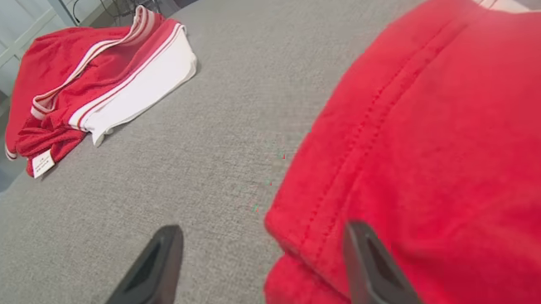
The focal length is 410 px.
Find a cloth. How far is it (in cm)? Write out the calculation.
Pixel: (98, 73)
Endpoints: (9, 118), (185, 37)
Apparent span = sqrt((185 - 9)^2 + (118 - 37)^2) = 194 px
Real span: about 21.1 cm
Distance = focal length * real span / apparent span = 410 * 21.1 / 194 = 44.6 cm
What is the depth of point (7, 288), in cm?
32.0
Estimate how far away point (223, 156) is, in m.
0.264
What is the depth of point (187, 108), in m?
0.331
